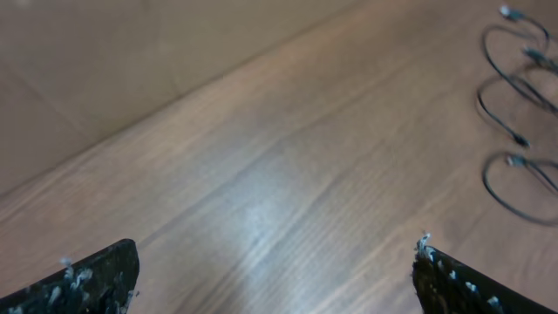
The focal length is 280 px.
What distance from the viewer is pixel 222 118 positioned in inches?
18.28

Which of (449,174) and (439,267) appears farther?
(449,174)

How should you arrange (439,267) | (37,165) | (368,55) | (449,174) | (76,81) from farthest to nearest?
(368,55)
(449,174)
(37,165)
(76,81)
(439,267)

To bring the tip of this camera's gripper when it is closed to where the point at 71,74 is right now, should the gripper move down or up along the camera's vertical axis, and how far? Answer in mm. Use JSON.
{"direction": "up", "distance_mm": 127}

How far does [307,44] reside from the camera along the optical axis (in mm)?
540

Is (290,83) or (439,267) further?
(290,83)

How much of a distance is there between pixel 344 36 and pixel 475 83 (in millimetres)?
274

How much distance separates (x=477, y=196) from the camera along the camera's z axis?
0.47 m

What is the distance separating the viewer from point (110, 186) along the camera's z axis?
15.95 inches

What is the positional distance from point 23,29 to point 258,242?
1.124 feet

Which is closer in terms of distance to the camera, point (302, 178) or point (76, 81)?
point (76, 81)

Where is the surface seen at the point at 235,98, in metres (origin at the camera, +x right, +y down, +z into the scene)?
(-0.075, -0.099, 0.480)

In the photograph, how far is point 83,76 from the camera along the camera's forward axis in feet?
1.07

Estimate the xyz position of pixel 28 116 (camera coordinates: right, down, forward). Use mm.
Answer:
(-289, -47, 321)

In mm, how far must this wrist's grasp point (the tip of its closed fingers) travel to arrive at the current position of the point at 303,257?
325

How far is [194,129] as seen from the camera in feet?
1.48

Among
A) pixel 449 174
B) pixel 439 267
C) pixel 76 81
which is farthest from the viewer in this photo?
pixel 449 174

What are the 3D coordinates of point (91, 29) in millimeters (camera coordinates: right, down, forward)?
(-196, -133, 291)

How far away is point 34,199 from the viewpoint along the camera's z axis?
1.271 ft

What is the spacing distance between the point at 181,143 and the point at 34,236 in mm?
225

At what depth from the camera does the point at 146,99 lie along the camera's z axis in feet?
1.38

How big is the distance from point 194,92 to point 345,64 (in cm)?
28.1

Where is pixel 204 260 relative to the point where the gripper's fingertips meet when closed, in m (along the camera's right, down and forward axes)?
(-0.102, 0.106, 0.289)

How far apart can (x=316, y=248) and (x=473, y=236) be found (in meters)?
0.25

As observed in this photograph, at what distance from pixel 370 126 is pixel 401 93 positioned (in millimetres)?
100

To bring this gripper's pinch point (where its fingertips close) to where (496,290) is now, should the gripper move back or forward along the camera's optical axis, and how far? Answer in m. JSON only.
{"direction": "back", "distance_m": 0.031}

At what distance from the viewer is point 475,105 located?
53.5 centimetres
